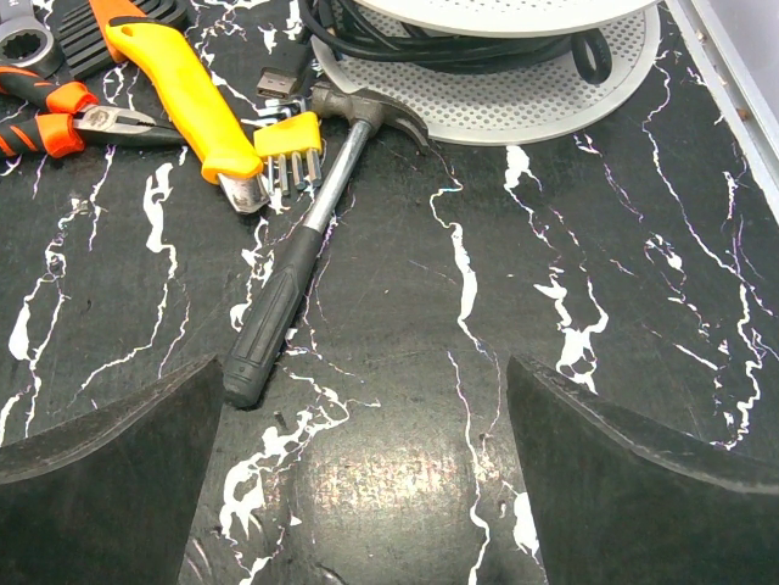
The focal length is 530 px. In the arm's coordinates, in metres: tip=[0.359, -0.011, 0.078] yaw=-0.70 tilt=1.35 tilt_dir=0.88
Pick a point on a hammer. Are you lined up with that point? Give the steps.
Hammer: pixel (370, 110)
Going straight down, the gripper lands at: (372, 423)
Gap right in the picture ≈ 0.003 m
Gap up in the picture ≈ 0.149 m
Picture right, in the arm's axes = (cos(yaw), sin(yaw)) = (cos(-0.70), sin(-0.70)) = (0.765, -0.644)
Picture up, in the arm's axes = (-sin(yaw), cos(yaw)) = (0.644, 0.765)
Move = gap right · picture right + gap up · picture up = 0.003 · (0.765, -0.644) + 0.149 · (0.644, 0.765) = (0.098, 0.112) m
Goal = tip + move = (0.359, -0.011) + (0.098, 0.112) = (0.457, 0.101) m
Distance to move = √(0.098² + 0.112²) = 0.149 m
Lined up (within 0.02 m)? 0.149 ≥ 0.02, so no
